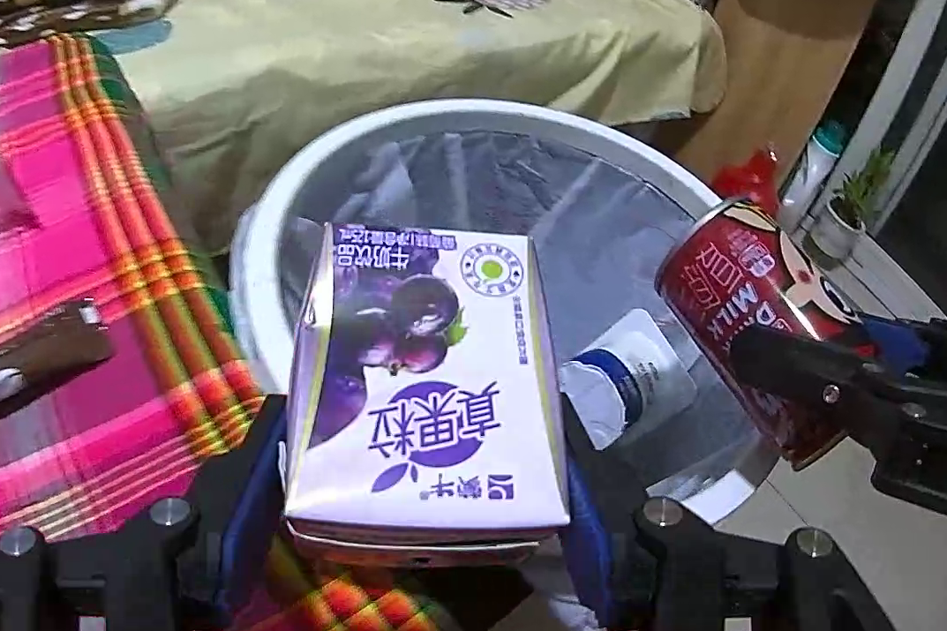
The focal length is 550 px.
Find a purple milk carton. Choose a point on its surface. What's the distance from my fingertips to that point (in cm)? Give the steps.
Where the fingertips would meet: at (412, 408), depth ≈ 13.1 cm
Purple milk carton: at (423, 452), depth ≈ 8.8 cm
Ahead = object depth - fingertip depth = 8.8 - 13.1 = -4.3 cm
Right of the fingertips ≈ 0.2 cm
Down from the fingertips ≈ -0.3 cm
Straight-line distance = √(ahead² + right² + down²) = √((-4.3)² + 0.2² + (-0.3)²) = 4.3 cm
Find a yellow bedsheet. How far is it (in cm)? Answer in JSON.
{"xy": [276, 46], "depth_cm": 48.7}
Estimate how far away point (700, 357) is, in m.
0.254
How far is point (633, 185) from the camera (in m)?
0.287
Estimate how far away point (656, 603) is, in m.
0.057
